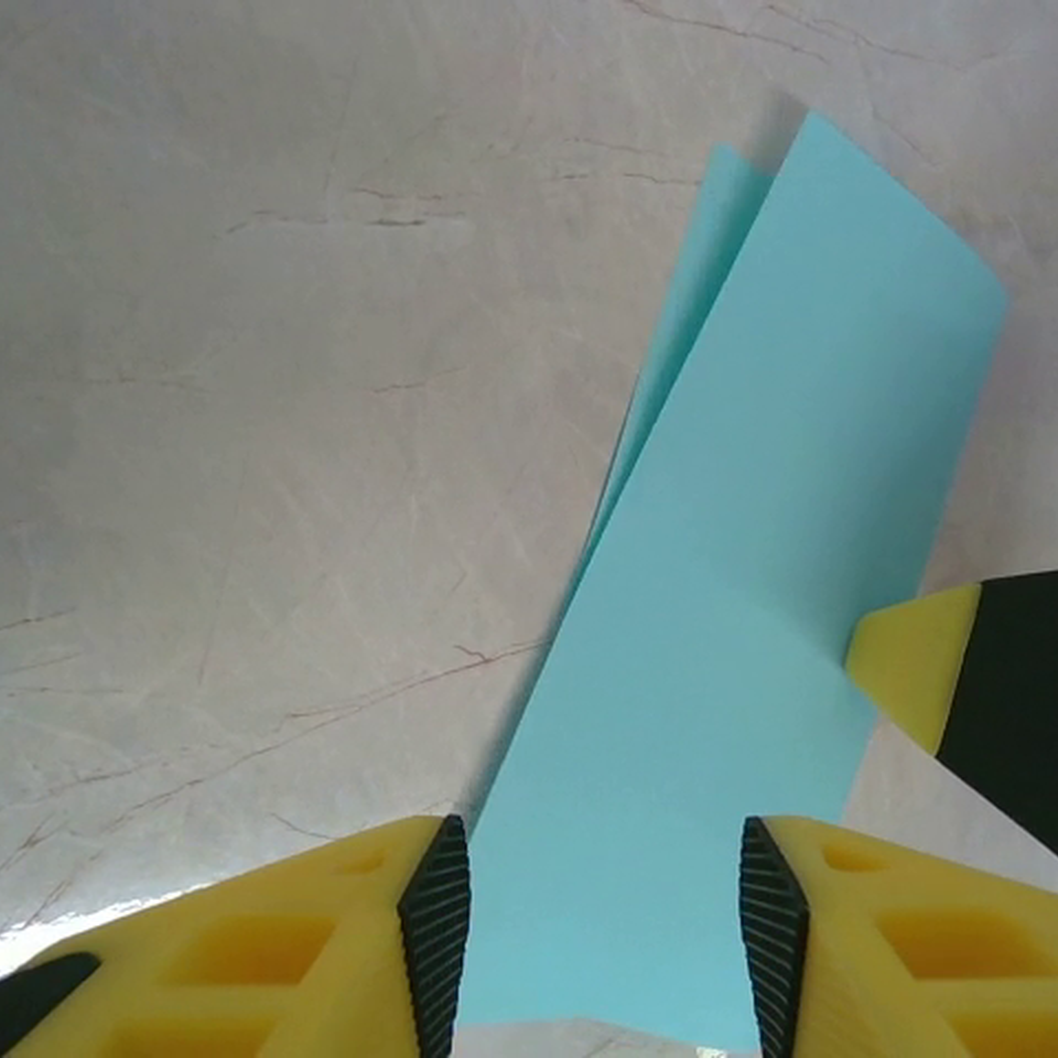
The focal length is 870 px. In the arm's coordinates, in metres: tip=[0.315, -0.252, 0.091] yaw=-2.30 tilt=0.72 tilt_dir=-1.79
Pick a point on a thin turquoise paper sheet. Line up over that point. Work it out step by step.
Thin turquoise paper sheet: pixel (693, 706)
Where the gripper would land: (345, 695)
Gap right in the image ≈ 0.081 m
Gap up in the image ≈ -0.019 m
Image right, in the arm's axes = (cos(yaw), sin(yaw)) = (cos(-2.30), sin(-2.30)) = (-0.666, -0.746)
Image up, in the arm's axes = (-sin(yaw), cos(yaw)) = (0.746, -0.666)
Move = gap right × image right + gap up × image up = 0.081 × (-0.666, -0.746) + (-0.019) × (0.746, -0.666) = (-0.068, -0.048) m
Goal = tip + move = (0.315, -0.252) + (-0.068, -0.048) = (0.247, -0.300) m
Distance to move = √((-0.068)² + (-0.048)²) = 0.083 m
Lined up before the move (within 0.02 m)? 0.083 ≥ 0.02, so no
